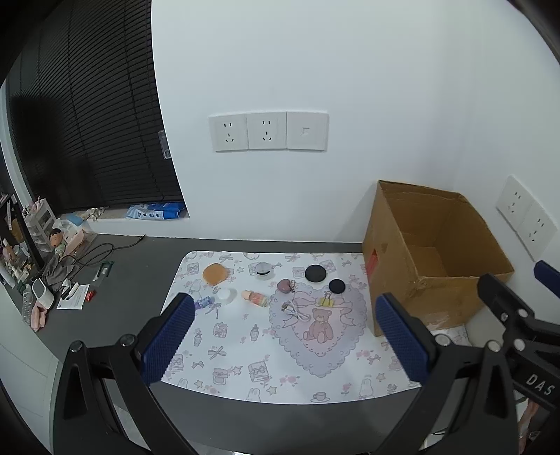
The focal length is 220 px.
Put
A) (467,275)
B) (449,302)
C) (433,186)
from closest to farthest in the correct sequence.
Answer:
(449,302) < (467,275) < (433,186)

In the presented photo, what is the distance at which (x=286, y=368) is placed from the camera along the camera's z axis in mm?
370

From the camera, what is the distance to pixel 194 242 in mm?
645

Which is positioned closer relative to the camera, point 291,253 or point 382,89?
point 382,89

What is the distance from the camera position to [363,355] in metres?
0.377

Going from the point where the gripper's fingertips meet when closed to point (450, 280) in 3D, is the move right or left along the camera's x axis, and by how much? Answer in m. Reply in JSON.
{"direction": "right", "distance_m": 0.257}

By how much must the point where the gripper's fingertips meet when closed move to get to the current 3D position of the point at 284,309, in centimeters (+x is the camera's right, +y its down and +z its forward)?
(-0.1, 14.4, 34.0)

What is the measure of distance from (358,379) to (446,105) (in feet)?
2.069

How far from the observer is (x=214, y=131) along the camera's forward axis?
1.384 feet

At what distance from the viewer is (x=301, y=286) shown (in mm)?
522

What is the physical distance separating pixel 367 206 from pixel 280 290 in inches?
12.29

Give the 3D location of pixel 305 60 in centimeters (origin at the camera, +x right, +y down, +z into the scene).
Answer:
(3.8, -32.8, 31.5)

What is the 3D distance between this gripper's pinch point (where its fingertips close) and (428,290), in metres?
0.272

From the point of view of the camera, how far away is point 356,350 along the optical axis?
1.272 ft

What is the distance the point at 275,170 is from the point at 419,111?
1.206 feet

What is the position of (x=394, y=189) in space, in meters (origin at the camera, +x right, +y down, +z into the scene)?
(0.272, -0.104, 0.482)

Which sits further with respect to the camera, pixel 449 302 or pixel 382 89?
pixel 382 89

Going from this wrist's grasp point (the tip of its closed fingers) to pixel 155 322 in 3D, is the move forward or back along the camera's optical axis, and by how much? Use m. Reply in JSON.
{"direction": "back", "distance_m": 0.055}

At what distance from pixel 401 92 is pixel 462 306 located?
0.459m

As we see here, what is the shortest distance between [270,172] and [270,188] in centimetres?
4.5

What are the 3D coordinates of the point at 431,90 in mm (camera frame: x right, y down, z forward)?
(320, -309, 312)

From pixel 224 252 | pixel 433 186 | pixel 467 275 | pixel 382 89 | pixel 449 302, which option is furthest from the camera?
pixel 224 252

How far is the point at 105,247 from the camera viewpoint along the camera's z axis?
62.2 cm

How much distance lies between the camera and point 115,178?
55.4cm

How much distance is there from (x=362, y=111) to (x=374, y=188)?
0.199 m

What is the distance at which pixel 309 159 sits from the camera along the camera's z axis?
0.466m

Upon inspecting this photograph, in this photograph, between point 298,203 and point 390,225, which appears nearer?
point 390,225
